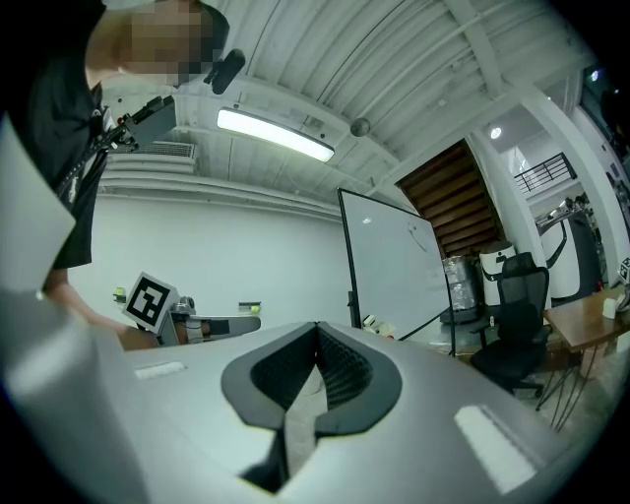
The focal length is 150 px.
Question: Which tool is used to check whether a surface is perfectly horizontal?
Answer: A spirit level

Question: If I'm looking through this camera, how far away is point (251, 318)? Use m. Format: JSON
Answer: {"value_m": 0.19}

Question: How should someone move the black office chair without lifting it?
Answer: Hold it by the backrest and roll it slowly, keeping it clear of the table legs.

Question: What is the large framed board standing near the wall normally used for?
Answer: Writing and drawing with markers

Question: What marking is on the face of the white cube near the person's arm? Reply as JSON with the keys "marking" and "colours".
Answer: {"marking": "square fiducial marker", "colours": ["black", "white"]}

